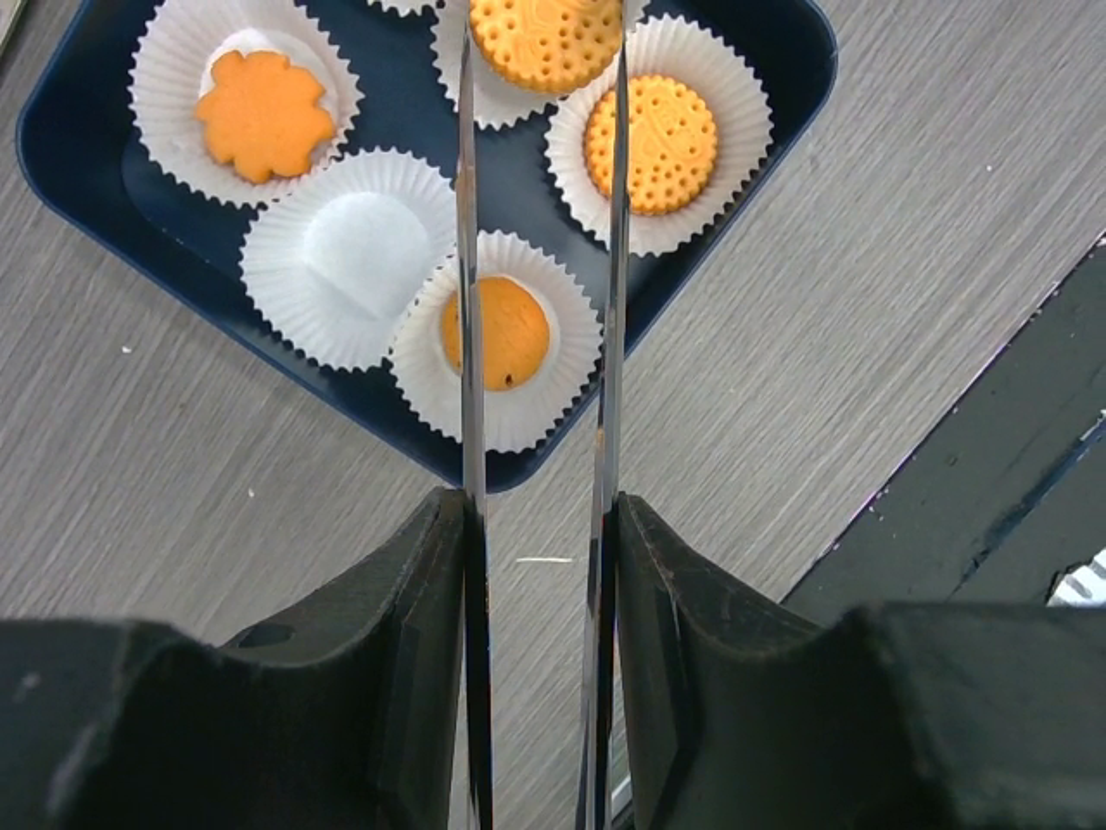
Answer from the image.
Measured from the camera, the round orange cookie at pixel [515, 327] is 26 centimetres away.
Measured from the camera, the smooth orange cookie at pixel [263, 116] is 23 centimetres away.
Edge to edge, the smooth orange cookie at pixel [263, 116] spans 4 centimetres.
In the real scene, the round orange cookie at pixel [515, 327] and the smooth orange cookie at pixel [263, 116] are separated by 11 centimetres, point to point.
